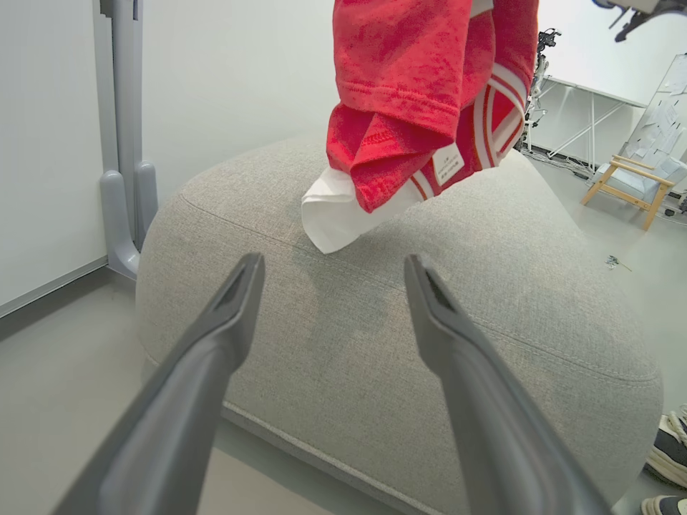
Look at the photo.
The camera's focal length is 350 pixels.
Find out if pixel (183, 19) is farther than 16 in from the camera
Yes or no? yes
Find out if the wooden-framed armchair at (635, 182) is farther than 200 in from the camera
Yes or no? no
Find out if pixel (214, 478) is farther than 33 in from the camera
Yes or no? no
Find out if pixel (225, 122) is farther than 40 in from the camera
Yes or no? no
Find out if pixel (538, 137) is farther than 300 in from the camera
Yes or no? no
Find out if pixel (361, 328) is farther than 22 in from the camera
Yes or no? no
